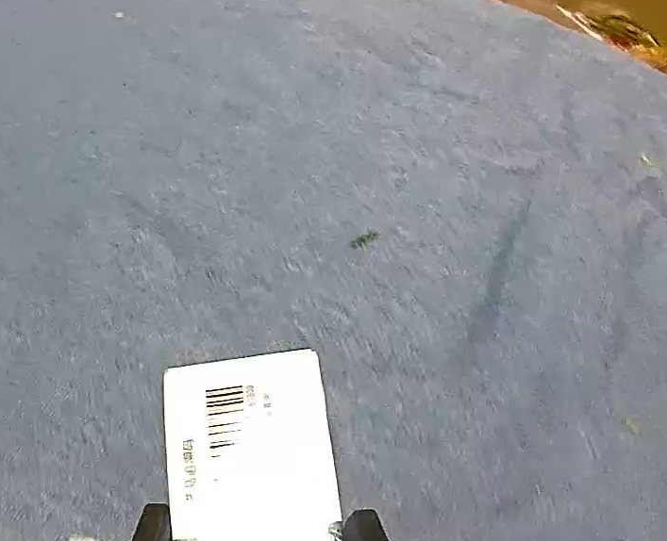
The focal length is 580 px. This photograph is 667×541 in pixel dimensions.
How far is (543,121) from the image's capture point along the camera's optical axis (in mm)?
222

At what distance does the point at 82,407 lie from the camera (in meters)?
0.15

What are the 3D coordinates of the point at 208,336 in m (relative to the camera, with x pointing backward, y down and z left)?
(-0.164, 0.019, 0.036)

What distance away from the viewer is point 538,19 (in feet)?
0.88

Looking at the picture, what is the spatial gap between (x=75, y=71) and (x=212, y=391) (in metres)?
0.20

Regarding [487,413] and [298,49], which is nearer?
[487,413]

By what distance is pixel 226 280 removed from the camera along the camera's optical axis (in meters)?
0.17

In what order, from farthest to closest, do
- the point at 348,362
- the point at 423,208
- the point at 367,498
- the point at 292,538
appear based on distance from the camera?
the point at 423,208 → the point at 348,362 → the point at 367,498 → the point at 292,538

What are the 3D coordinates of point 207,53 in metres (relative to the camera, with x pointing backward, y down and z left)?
(-0.242, -0.099, 0.053)

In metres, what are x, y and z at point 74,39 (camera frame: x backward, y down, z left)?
(-0.257, -0.123, 0.125)

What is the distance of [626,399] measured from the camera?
0.16 meters

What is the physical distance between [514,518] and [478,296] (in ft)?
0.22

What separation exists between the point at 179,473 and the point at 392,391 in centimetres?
6.8

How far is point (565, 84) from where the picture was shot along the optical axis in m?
0.24

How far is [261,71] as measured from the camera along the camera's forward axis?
0.23 metres

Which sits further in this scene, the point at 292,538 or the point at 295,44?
the point at 295,44

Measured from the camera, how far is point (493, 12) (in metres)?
0.27

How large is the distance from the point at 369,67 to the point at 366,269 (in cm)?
10.4

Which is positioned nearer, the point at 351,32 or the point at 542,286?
the point at 542,286

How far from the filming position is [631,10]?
2.116ft

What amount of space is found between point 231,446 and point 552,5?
69.7 cm

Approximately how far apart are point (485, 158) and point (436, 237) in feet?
0.14

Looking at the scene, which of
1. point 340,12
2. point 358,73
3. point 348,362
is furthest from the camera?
point 340,12
